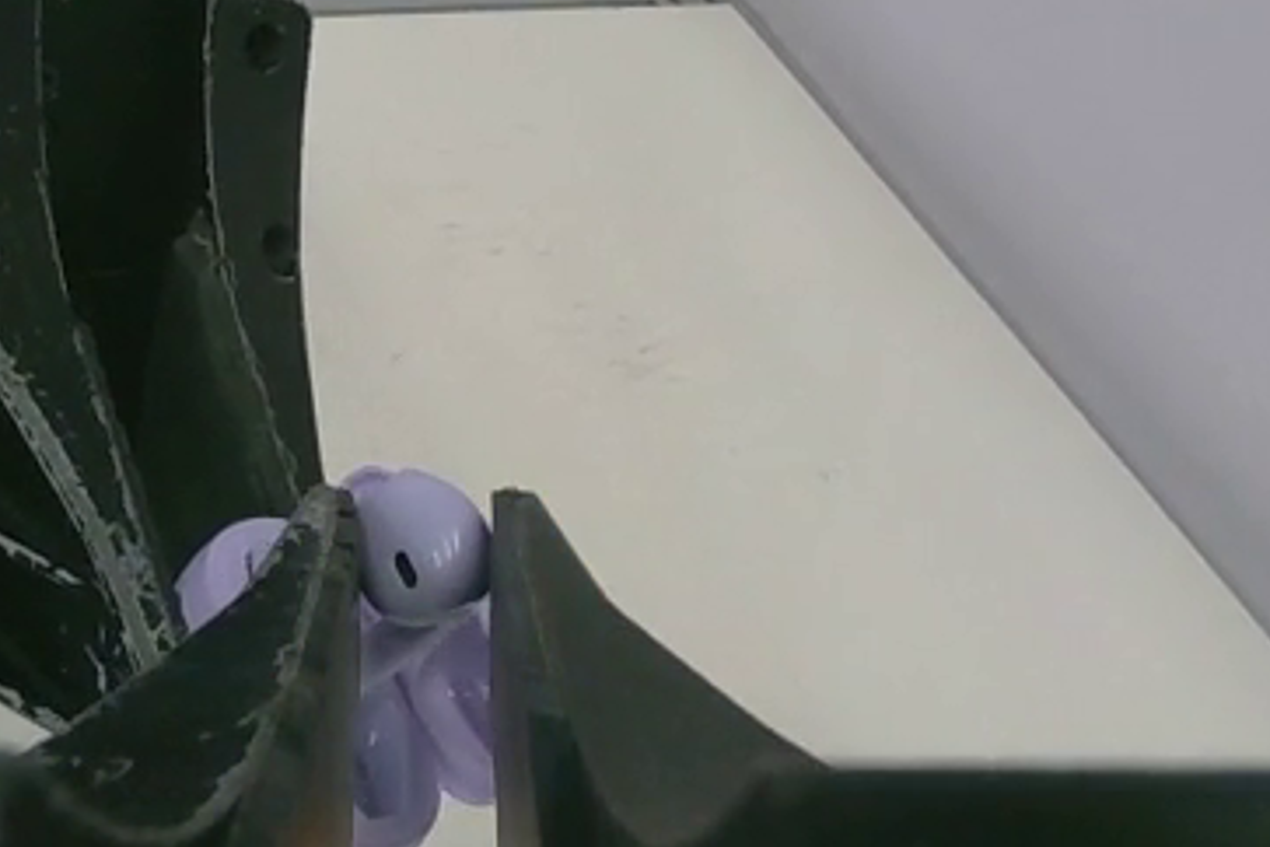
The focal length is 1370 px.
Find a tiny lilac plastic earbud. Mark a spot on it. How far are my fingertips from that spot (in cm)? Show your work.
Where the fingertips would meet: at (429, 521), depth ≈ 14.9 cm
Tiny lilac plastic earbud: at (425, 540), depth ≈ 14.1 cm
Forward = object depth - fingertip depth = 14.1 - 14.9 = -0.8 cm
Right of the fingertips ≈ 0.0 cm
Down from the fingertips ≈ 0.1 cm
Distance = √(forward² + right² + down²) = √((-0.8)² + 0.0² + 0.1²) = 0.8 cm
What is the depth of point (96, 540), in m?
0.180
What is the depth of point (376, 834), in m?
0.167
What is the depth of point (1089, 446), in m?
0.685
